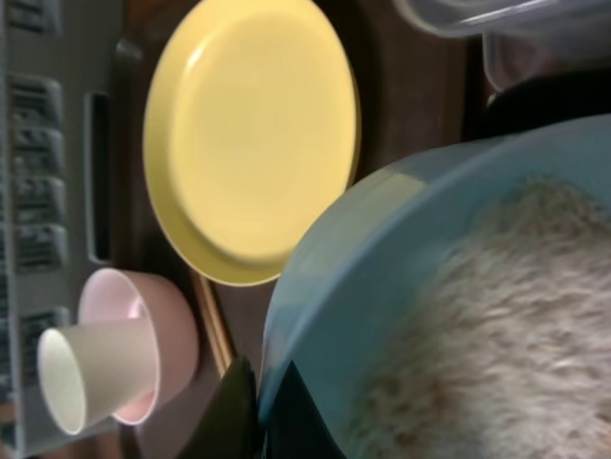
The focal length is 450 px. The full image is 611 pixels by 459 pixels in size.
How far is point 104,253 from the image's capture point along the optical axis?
15.21 inches

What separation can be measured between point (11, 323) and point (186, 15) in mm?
277

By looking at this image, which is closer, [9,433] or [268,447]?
[268,447]

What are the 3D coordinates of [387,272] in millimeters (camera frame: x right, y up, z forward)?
(22, -12, 129)

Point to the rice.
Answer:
(510, 329)

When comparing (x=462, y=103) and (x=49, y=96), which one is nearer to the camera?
(x=462, y=103)

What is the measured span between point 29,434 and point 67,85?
0.963ft

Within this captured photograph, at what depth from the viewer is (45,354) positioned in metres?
0.321

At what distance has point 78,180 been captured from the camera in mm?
366

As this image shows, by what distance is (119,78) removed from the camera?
37.7cm

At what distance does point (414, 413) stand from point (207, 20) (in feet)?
0.870

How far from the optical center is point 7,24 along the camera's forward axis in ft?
1.030

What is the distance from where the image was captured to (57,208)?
0.357 metres

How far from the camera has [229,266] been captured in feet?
0.983

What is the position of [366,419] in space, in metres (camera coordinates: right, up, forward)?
(0.018, -0.057, 0.137)

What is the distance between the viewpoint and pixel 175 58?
1.025 feet

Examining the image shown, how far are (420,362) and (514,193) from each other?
0.056 metres

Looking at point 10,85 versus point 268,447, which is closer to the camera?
point 268,447
